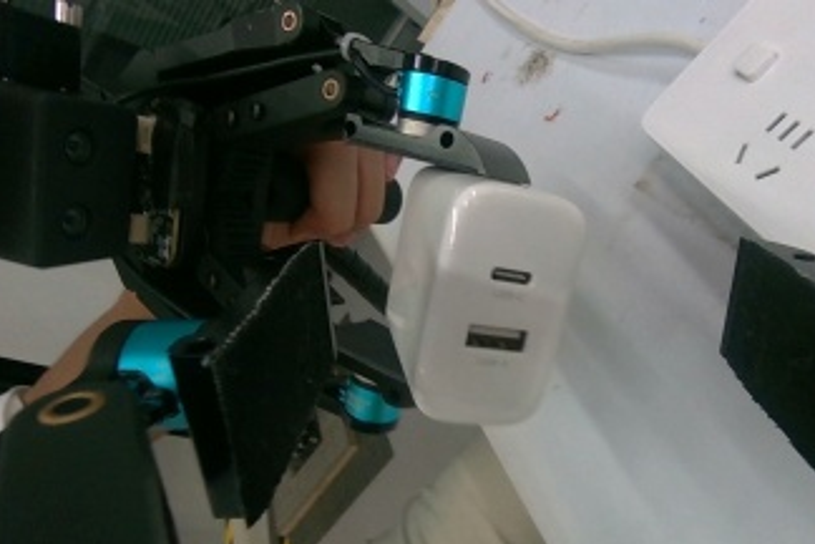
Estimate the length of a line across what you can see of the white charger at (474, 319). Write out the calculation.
True span ≈ 4.8 cm
Opposite edges: (454, 422), (501, 183)
Apparent span = √((501 - 454)² + (422 - 183)²) = 244 px
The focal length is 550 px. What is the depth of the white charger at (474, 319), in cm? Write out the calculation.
Depth = focal length × true span / apparent span = 550 × 4.8 / 244 = 10.8 cm
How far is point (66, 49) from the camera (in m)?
0.143
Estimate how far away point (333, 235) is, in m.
0.218
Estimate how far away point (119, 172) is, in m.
0.152
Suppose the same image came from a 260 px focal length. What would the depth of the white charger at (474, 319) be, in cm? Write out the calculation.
Depth = focal length × true span / apparent span = 260 × 4.8 / 244 = 5.1 cm
